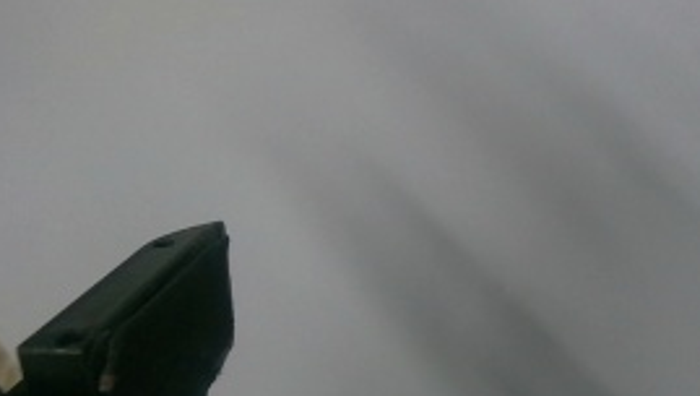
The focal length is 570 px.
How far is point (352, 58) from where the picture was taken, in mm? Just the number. 216
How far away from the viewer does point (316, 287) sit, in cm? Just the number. 20.0
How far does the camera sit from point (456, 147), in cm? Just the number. 20.2
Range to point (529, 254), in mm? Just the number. 189
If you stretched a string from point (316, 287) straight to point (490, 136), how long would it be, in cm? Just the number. 8.2
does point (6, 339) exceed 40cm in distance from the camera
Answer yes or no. no
